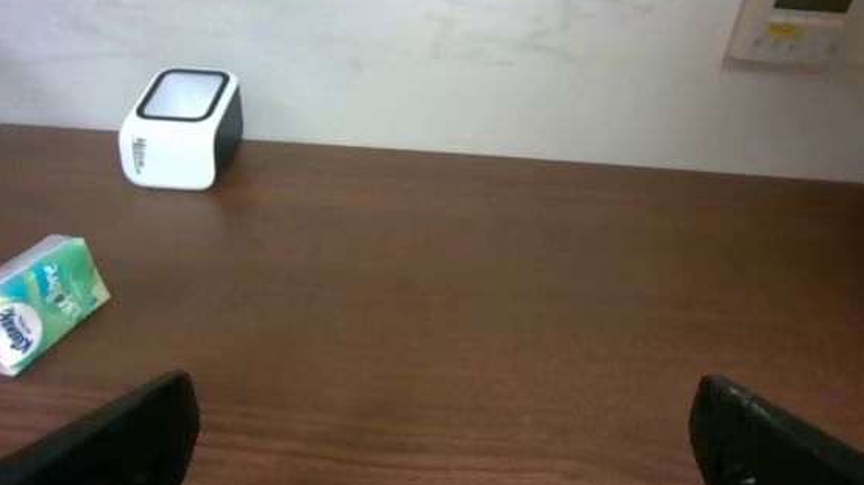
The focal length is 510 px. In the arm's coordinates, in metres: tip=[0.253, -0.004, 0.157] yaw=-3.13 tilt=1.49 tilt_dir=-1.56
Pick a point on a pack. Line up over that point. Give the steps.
Pack: pixel (30, 304)
Where the gripper would land: below the image
Gap right in the image ~ -0.232 m
Gap up in the image ~ 0.159 m
Image right, in the arm's axes = (cos(yaw), sin(yaw)) = (cos(-3.13), sin(-3.13)) = (-1.000, -0.012)
Image up, in the arm's axes = (-sin(yaw), cos(yaw)) = (0.012, -1.000)
Move = gap right * image right + gap up * image up = -0.232 * (-1.000, -0.012) + 0.159 * (0.012, -1.000) = (0.234, -0.156) m
Target = tip + move = (0.253, -0.004) + (0.234, -0.156) = (0.487, -0.160) m
Length of the move = sqrt(0.234**2 + (-0.156)**2) = 0.281 m
Lined up to begin with (within 0.02 m)? 0.281 >= 0.02, so no
